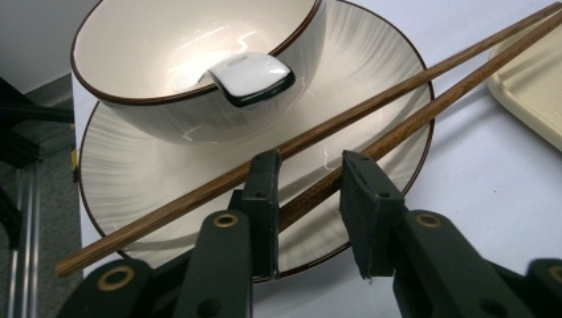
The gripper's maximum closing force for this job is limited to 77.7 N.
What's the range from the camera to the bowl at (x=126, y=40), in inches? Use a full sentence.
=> The distance from the camera to the bowl at (x=126, y=40) comes out to 6in.
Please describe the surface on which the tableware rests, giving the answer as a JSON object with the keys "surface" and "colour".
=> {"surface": "tabletop", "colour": "white"}
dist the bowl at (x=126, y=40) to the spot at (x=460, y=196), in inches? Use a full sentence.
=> The vector from the bowl at (x=126, y=40) to the spot at (x=460, y=196) has a length of 7in.
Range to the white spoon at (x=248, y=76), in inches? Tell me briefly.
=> The white spoon at (x=248, y=76) sits 3in from the camera.
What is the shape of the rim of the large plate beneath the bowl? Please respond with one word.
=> Round
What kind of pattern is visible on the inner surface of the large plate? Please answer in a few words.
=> Fine radiating streaks
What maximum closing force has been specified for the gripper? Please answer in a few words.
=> 77.7 N
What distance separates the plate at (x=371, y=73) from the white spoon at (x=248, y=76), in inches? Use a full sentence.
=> Taking depth into account, the plate at (x=371, y=73) and the white spoon at (x=248, y=76) are 4in apart.
